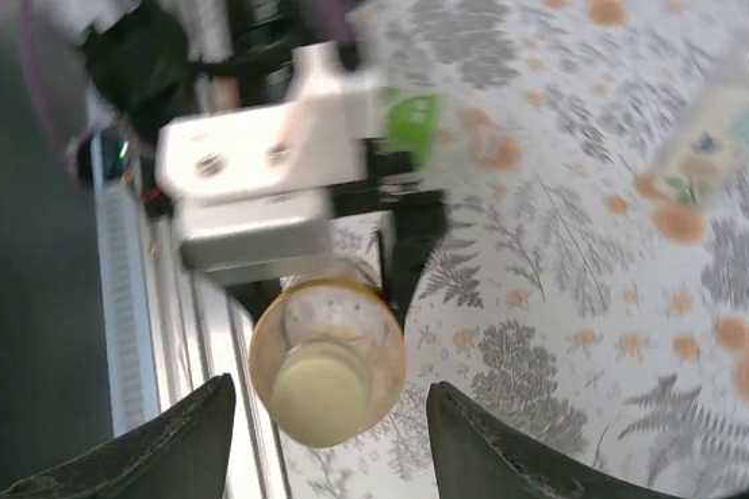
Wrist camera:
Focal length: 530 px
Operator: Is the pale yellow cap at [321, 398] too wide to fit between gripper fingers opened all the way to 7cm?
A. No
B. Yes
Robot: A. No
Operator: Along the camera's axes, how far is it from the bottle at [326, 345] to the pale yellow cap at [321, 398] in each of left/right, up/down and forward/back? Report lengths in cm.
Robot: 0.1cm to the left, 1.6cm down, 0.7cm back
